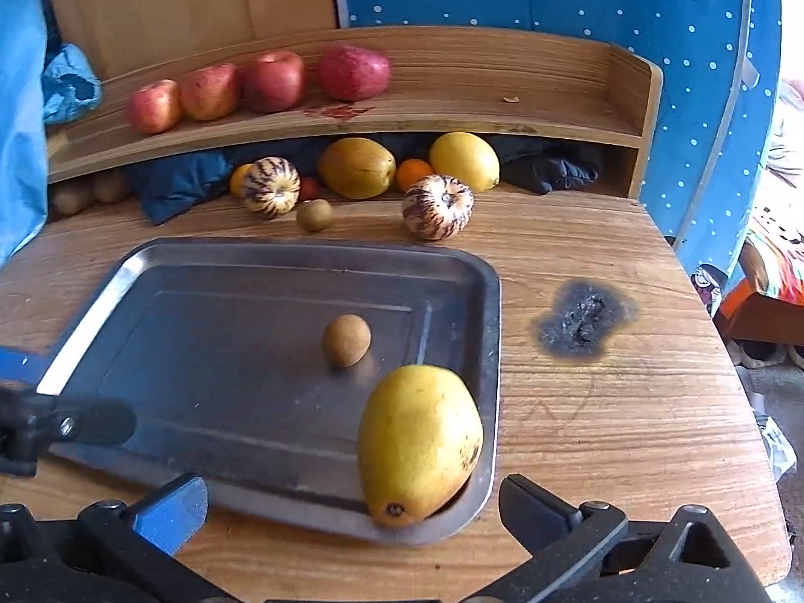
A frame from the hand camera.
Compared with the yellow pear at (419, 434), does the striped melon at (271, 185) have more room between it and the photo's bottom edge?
Yes.
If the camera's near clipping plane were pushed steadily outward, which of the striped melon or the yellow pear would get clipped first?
The yellow pear.
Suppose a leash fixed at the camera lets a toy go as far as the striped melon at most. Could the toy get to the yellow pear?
Yes.
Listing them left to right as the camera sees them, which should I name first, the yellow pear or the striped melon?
The striped melon.
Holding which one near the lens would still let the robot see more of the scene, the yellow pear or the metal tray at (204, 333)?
The yellow pear.
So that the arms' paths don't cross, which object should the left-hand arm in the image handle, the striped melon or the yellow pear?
The striped melon.
